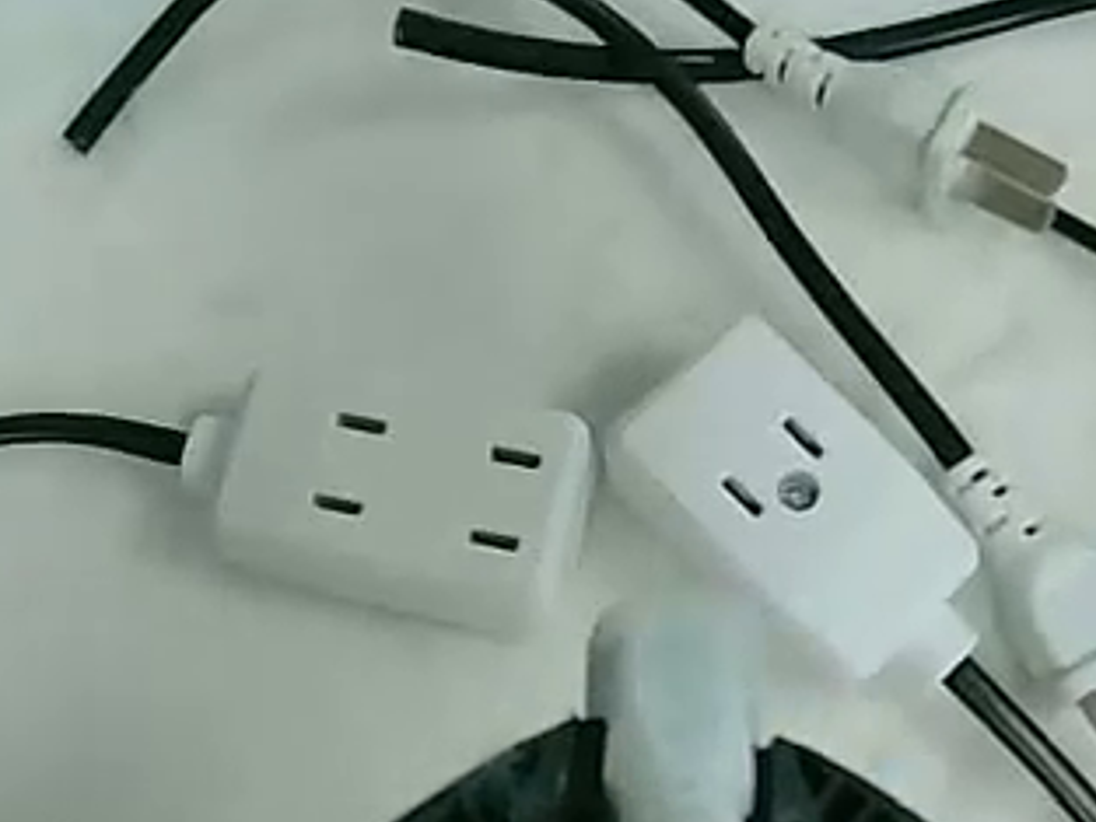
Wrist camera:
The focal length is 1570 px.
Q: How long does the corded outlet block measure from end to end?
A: About 5.8 centimetres
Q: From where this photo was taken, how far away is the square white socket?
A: About 21.7 centimetres
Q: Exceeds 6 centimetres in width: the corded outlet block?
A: Nope
